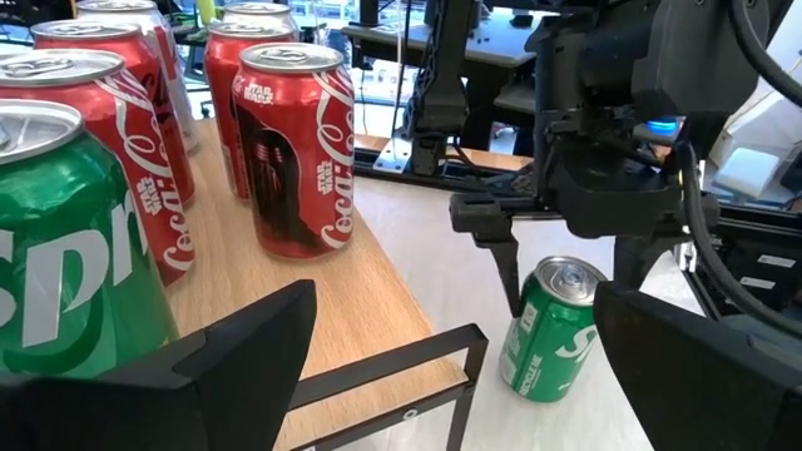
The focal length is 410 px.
If an ultrasonic sensor beside the lens pinged both, which echo would return last: the green can @ (553, 332) or the red Coca-Cola can @ (293, 88)? the green can
If someone wrongly assumed the red Coca-Cola can @ (293, 88) and the green can @ (553, 332) were equally far from the camera, would they overestimate or underestimate how big the green can @ (553, 332) is compared with the red Coca-Cola can @ (293, 88)? underestimate
If the gripper moves left in the camera's view, relative to the green can @ (553, 332) is it heading toward it or away from it? away from it
If a vertical line swept across the image from left to right, which would it hit last: the red Coca-Cola can @ (293, 88) or the red cola can @ (82, 79)? the red Coca-Cola can
If the arm must approach the green can @ (553, 332) from the side without crossing over the red cola can @ (82, 79) in the image, should it come from the right or left? right
